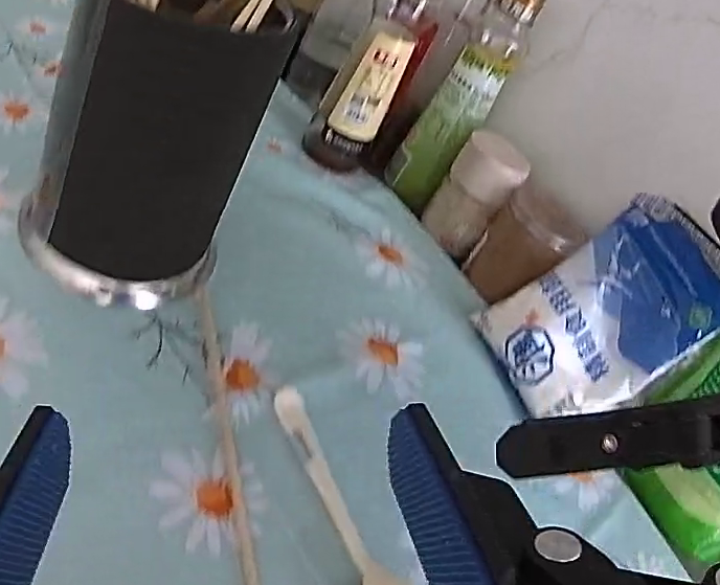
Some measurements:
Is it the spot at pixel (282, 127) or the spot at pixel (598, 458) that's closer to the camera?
spot at pixel (598, 458)
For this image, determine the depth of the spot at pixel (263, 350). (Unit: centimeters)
36.1
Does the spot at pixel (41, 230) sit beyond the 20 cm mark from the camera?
yes
